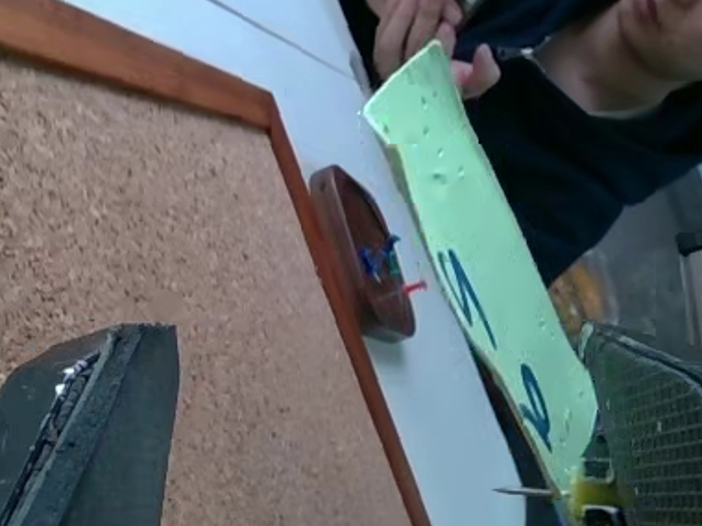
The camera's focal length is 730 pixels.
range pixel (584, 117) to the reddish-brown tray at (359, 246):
51.1 cm
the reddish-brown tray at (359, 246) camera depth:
36.4 cm
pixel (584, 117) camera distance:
78.9 cm
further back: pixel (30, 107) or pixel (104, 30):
pixel (104, 30)
